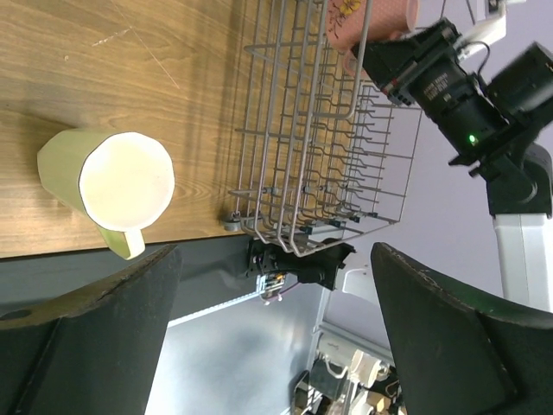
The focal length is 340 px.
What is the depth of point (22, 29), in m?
0.284
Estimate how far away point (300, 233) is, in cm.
53.1
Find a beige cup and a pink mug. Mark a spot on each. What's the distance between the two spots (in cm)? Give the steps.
Beige cup: pixel (112, 176), depth ~ 30.7 cm
Pink mug: pixel (392, 21), depth ~ 40.8 cm
Offset across the image ~ 35.3 cm
Depth offset = 40.8 - 30.7 = 10.1 cm
Distance = sqrt(offset across the image**2 + depth offset**2) = sqrt(35.3**2 + 10.1**2) = 36.7 cm
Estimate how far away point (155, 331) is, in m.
0.119
